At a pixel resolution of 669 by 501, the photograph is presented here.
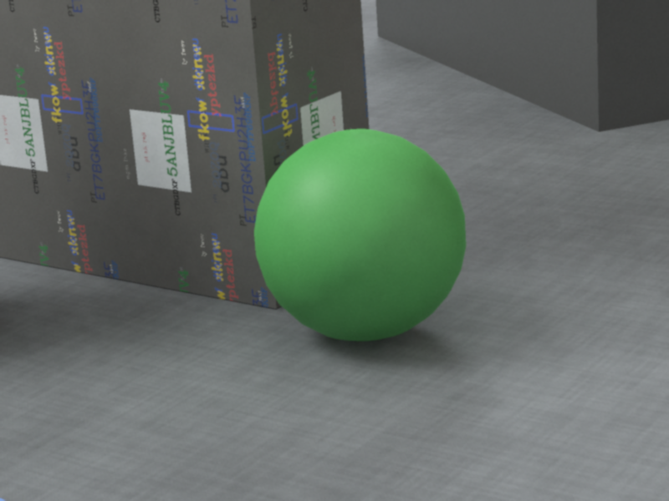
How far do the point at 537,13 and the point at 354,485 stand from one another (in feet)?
1.298

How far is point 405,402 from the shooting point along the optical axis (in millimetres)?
479

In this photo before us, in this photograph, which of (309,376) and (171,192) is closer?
(309,376)

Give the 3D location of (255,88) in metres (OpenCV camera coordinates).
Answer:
(-0.025, -0.052, 0.532)

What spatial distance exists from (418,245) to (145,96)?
0.405 feet

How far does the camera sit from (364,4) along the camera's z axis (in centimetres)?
107.0

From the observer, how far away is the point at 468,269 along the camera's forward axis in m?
0.583

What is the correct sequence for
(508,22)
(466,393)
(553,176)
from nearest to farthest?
(466,393)
(553,176)
(508,22)

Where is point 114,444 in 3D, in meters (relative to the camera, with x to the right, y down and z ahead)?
(-0.062, 0.055, 0.466)

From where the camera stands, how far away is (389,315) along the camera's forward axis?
50.0cm

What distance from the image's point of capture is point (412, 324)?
0.511 meters

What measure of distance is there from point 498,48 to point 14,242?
30.1 centimetres

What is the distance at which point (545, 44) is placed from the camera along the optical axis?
774 millimetres

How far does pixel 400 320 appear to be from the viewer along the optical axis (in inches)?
19.84

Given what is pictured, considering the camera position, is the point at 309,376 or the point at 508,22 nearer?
the point at 309,376

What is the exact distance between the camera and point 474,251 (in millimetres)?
600

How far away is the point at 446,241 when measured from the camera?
500 millimetres

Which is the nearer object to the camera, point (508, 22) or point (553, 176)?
point (553, 176)

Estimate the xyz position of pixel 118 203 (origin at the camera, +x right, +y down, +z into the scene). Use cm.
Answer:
(-7.6, -1.7, 58.4)

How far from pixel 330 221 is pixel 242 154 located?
0.217 feet

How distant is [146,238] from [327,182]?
0.110 meters

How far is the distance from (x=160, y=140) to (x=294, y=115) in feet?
0.159

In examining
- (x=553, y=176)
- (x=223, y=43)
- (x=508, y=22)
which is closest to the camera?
(x=223, y=43)
